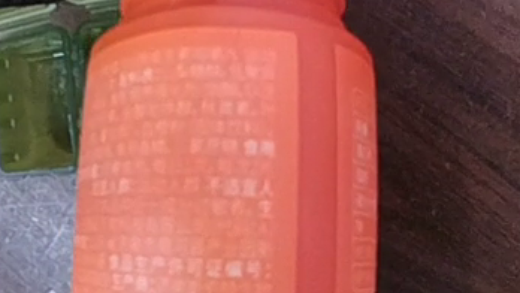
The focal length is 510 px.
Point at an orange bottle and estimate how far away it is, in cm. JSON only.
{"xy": [226, 210], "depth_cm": 6.5}
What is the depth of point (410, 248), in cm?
12.9
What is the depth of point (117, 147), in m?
0.072
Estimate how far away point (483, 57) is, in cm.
12.1
